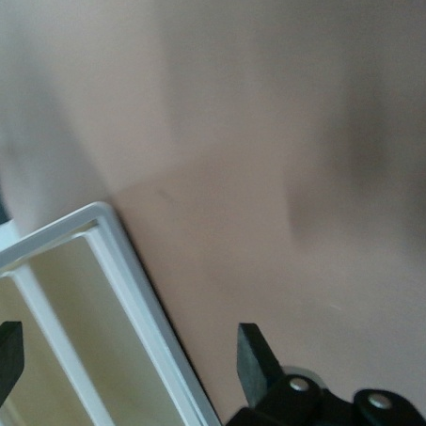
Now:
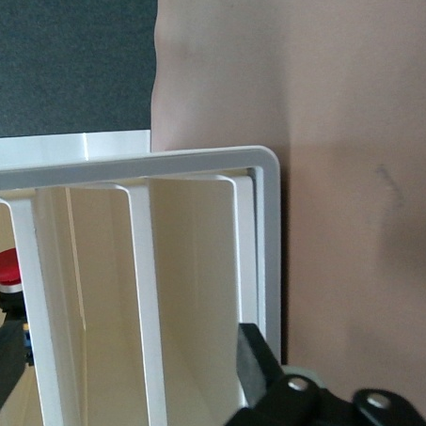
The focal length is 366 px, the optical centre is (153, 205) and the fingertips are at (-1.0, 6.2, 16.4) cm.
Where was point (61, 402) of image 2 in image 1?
out of view
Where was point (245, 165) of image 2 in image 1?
[90, 219]
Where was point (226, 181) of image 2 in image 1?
[81, 235]
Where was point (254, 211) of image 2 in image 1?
[110, 247]
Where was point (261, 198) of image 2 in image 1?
[111, 236]
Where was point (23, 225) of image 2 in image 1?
out of view
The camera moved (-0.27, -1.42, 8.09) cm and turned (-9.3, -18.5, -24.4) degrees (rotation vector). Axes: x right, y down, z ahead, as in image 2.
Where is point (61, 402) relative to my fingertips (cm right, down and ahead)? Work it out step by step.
Same point in image 1: out of view, so can't triangulate
Depth by eye ≈ 22.7 cm
Right of the camera = (x - centre x) · depth / focal length = (61 - 153) · 22.7 / 366 = -5.7 cm
Down from the camera = (y - centre y) · depth / focal length = (402 - 205) · 22.7 / 366 = 12.2 cm
From the fingertips = (right, down, depth) - fingertips = (-5.7, 12.2, 22.7) - (-1.0, 6.2, 16.4) = (-4.7, 6.0, 6.3) cm
Is that point where the fingertips would close? no
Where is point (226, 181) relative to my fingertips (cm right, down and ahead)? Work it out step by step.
Same point in image 1: (81, 235)
Lens distortion: small
Without the rotation = (81, 235) rotated by (9.3, 18.5, 24.4) degrees = (204, 169)
Disparity in x = 204 - 226 = -22 px
Pixels from centre = 204 - 153 = 51 px
Depth = (focal length · move right - pixels from centre · move ahead) / disparity = (366 · (-0.27) - 51 · 8.09) / (-22) = (-98.82 - 412.59) / (-22) = -511.41 / (-22) = 23.2 cm
Right of the camera = (x - centre x) · depth / focal length = (226 - 153) · 23.2 / 366 = 4.6 cm
Down from the camera = (y - centre y) · depth / focal length = (181 - 205) · 23.2 / 366 = -1.5 cm
From the fingertips = (right, down, depth) - fingertips = (4.6, -1.5, 23.2) - (-1.0, 6.2, 16.4) = (5.6, -7.7, 6.8) cm
Is that point where the fingertips would close? no
